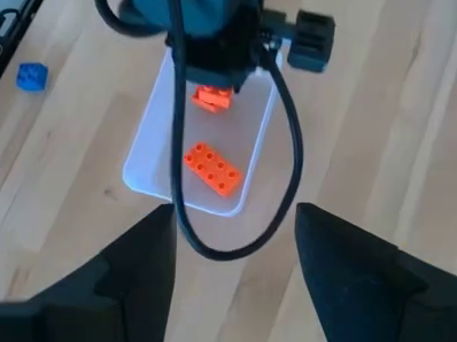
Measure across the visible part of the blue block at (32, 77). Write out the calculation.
Real size ≈ 3.8 cm
Edges: (17, 77), (47, 77)
Size in pixels = 47 − 17 = 30 px
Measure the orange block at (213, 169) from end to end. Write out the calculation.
Real size ≈ 6.7 cm
Edges: (191, 149), (235, 188)
Size in pixels = √((235 − 191)² + (188 − 149)²) = 59 px
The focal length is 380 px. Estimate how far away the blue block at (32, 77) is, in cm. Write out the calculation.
Distance = focal length × real size ÷ size in pixels = 380 × 3.8 ÷ 30 = 48.1 cm
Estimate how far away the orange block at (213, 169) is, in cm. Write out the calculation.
Distance = focal length × real size ÷ size in pixels = 380 × 6.7 ÷ 59 = 43.2 cm
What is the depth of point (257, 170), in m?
0.425
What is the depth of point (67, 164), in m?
0.478
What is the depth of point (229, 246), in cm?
40.8
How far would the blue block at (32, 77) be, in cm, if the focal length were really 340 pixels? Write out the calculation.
Distance = focal length × real size ÷ size in pixels = 340 × 3.8 ÷ 30 = 43.1 cm
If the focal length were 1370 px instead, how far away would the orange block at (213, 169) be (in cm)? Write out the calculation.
Distance = focal length × real size ÷ size in pixels = 1370 × 6.7 ÷ 59 = 155.6 cm
